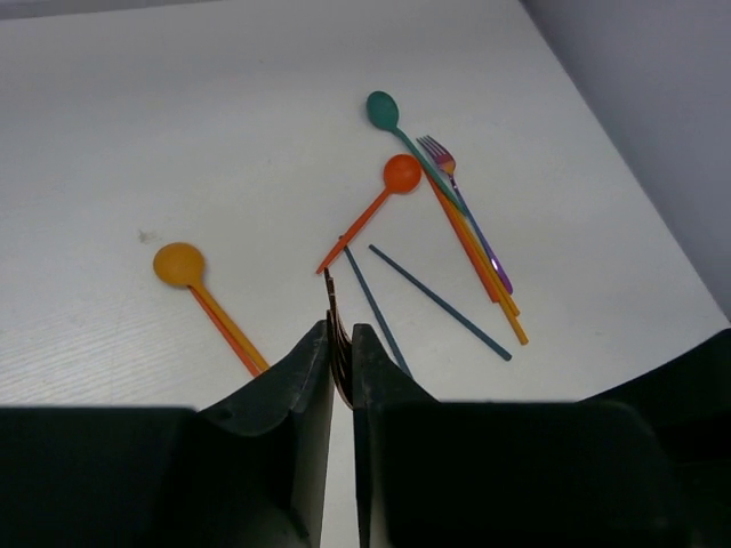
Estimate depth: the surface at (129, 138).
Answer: 41.8 centimetres.
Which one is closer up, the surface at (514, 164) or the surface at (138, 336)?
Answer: The surface at (138, 336).
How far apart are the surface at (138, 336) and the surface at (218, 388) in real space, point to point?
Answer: 7.8 centimetres.
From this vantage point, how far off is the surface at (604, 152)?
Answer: 61.8 centimetres.
